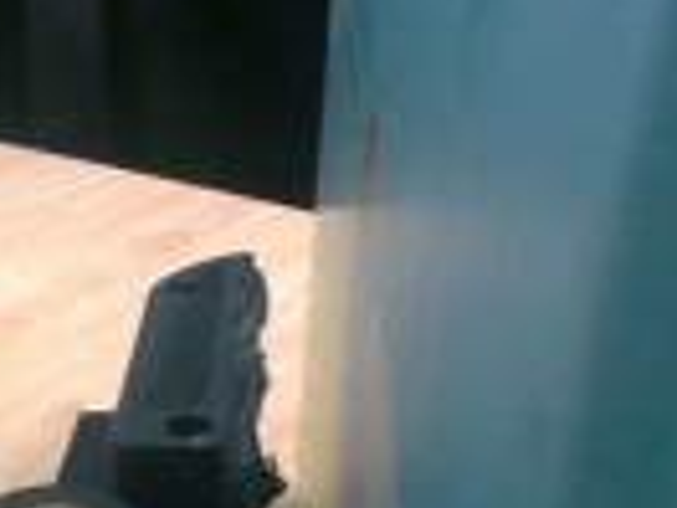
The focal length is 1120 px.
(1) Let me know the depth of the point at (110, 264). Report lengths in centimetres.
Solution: 47.6 cm.
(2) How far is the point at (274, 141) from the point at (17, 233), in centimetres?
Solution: 96.5 cm.
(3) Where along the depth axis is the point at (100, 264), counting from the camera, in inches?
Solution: 18.7 in.
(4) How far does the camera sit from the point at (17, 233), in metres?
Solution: 0.503 m.
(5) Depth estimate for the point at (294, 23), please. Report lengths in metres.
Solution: 1.404 m.
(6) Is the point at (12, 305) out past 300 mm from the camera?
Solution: Yes.
